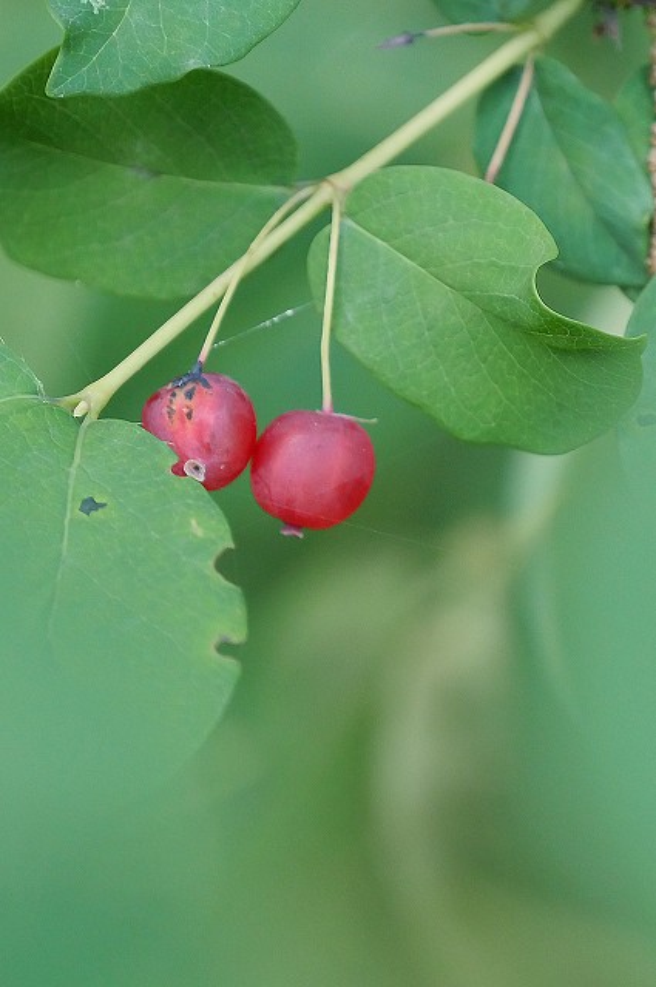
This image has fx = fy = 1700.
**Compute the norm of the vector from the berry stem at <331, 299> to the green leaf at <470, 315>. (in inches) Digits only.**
0.4

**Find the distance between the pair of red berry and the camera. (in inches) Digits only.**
4.3

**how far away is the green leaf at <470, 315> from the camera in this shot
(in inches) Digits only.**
4.4

